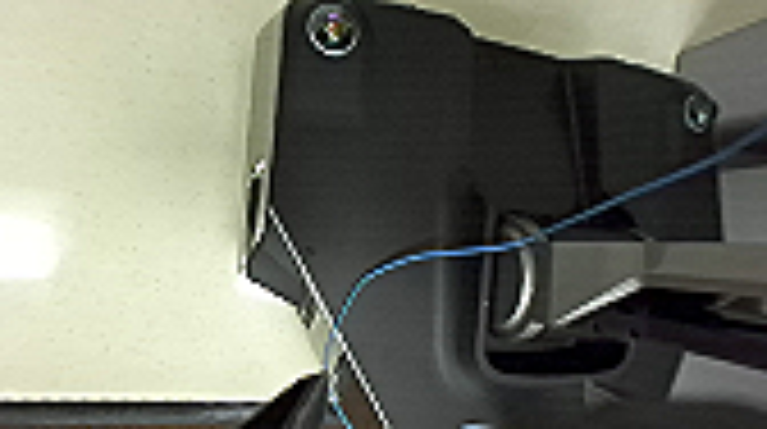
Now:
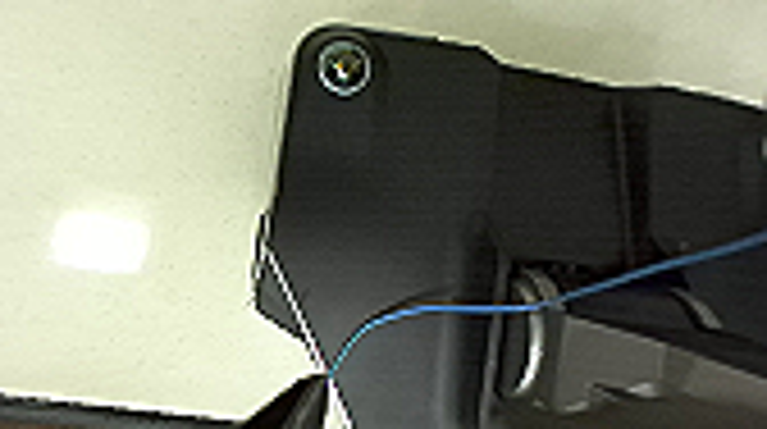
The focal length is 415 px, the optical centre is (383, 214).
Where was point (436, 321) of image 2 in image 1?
[430, 269]
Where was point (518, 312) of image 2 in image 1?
[508, 249]
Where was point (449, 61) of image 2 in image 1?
[427, 28]
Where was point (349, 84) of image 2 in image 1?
[338, 46]
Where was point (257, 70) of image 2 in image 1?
[218, 41]
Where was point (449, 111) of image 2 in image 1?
[431, 75]
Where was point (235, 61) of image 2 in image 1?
[192, 31]
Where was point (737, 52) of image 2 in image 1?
[651, 36]
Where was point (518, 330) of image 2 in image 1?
[508, 271]
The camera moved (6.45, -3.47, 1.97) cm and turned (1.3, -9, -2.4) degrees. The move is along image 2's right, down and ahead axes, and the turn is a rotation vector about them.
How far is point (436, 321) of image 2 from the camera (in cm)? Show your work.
In image 1: (430, 269)
Lens distortion: small
Without the rotation = (430, 269) rotated by (-1.3, 9, 2.4) degrees = (495, 284)
Disparity in x = 495 − 436 = 59 px
Pixels from centre = 495 − 383 = 112 px
Depth = (focal length × move right − pixels from centre × move ahead) / disparity = (415 × 6.45 − 112 × 1.97) / 59 = (2676.75 − 220.64) / 59 = 2456.11 / 59 = 41.6 cm
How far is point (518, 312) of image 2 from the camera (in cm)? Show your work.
In image 1: (508, 249)
Lens distortion: small
Without the rotation = (508, 249) rotated by (-1.3, 9, 2.4) degrees = (582, 268)
Disparity in x = 582 − 518 = 64 px
Pixels from centre = 582 − 383 = 199 px
Depth = (focal length × move right − pixels from centre × move ahead) / disparity = (415 × 6.45 − 199 × 1.97) / 64 = (2676.75 − 392.03) / 64 = 2284.72 / 64 = 35.7 cm
